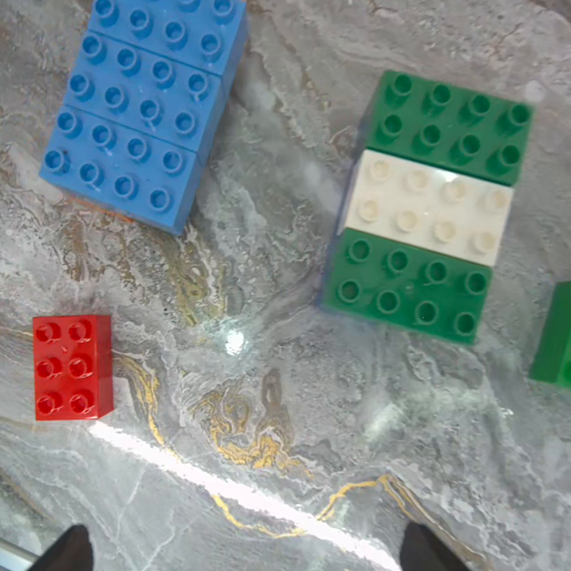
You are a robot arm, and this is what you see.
Suppose the picture is rotated 360 degrees. Which side of the gripper would the red plastic lego brick @ 74,394 then be on, left or right?
Answer: Left.
Would cropping away the right half of the photo leave the red plastic lego brick @ 74,394 in it?
Answer: Yes.
